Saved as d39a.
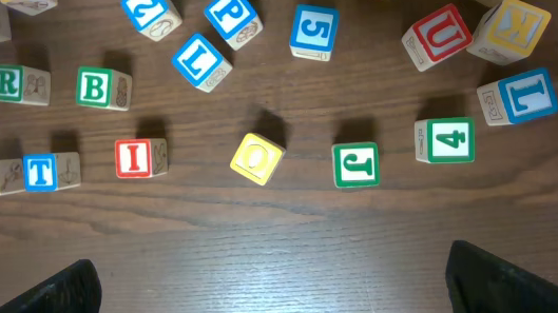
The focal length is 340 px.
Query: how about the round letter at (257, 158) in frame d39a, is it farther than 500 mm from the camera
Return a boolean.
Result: False
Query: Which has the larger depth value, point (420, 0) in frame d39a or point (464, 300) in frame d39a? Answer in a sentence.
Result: Comparing point (420, 0) in frame d39a with point (464, 300) in frame d39a, the object at greater depth is point (420, 0) in frame d39a.
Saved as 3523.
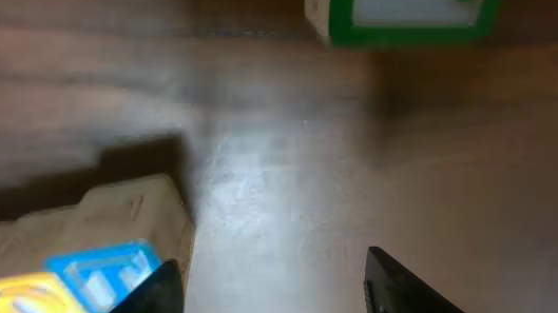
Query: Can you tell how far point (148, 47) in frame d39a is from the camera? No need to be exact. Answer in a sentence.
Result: The depth of point (148, 47) in frame d39a is 285 mm.
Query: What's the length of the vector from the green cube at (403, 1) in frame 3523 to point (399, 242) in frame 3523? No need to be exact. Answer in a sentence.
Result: The vector from the green cube at (403, 1) in frame 3523 to point (399, 242) in frame 3523 has a length of 101 mm.
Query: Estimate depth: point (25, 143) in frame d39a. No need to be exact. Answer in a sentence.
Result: The depth of point (25, 143) in frame d39a is 302 mm.
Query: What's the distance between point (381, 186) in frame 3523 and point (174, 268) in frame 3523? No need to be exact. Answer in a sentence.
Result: The distance from point (381, 186) in frame 3523 to point (174, 268) in frame 3523 is 73 mm.
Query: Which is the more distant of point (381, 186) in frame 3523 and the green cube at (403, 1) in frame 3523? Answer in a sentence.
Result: Between point (381, 186) in frame 3523 and the green cube at (403, 1) in frame 3523, the more distant from the lens is point (381, 186) in frame 3523.
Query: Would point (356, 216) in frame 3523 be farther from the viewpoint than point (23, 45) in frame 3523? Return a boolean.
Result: True
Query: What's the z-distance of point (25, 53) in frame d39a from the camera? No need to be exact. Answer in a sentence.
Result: Looking through the camera, point (25, 53) in frame d39a is about 298 mm away.
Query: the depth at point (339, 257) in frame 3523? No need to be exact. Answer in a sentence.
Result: Measured from the camera, point (339, 257) in frame 3523 is 138 mm away.
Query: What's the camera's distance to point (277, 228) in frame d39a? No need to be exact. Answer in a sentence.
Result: The distance from the camera to point (277, 228) in frame d39a is 281 mm.
